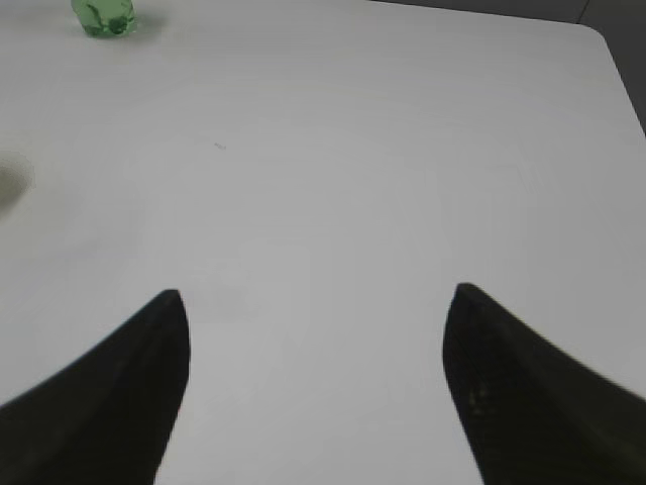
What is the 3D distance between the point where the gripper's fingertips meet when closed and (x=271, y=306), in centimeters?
23.7

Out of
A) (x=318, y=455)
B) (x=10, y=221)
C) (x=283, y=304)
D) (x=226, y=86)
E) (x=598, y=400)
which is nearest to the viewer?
(x=598, y=400)

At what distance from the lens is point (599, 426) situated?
0.066 metres

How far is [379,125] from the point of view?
478 mm

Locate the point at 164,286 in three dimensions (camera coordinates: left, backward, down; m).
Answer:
(0.116, -0.359, 0.045)

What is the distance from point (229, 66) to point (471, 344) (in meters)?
0.481

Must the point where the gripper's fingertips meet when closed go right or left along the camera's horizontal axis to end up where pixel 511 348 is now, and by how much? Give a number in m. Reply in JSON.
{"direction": "right", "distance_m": 0.035}

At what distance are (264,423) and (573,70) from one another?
491 mm

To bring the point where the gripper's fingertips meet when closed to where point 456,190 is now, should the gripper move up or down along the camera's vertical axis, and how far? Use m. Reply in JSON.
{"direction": "up", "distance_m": 0.055}

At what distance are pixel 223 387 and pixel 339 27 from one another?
0.432 m

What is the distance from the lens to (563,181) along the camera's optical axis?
44.2cm

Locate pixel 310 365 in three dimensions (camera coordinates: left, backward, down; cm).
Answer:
(1.0, -32.8, 9.3)

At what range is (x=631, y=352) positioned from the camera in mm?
345

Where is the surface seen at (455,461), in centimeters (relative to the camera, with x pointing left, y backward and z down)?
(-7.8, -29.6, 14.1)

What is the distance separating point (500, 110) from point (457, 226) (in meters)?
0.164

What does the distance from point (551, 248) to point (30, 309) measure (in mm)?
388

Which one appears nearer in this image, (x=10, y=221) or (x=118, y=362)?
(x=118, y=362)

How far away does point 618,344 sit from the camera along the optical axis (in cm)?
34.8

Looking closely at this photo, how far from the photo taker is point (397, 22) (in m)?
0.592

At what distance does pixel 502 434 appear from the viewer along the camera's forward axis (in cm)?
9.2

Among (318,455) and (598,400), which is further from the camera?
(318,455)

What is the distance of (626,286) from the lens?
0.378 meters

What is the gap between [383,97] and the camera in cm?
50.4

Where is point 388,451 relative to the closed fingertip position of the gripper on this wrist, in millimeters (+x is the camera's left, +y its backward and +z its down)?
(-39, -177, 110)

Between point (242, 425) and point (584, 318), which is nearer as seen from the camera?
point (242, 425)

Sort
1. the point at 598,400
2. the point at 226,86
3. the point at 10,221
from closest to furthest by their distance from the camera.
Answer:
the point at 598,400, the point at 10,221, the point at 226,86

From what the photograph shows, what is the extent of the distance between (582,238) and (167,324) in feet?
1.265
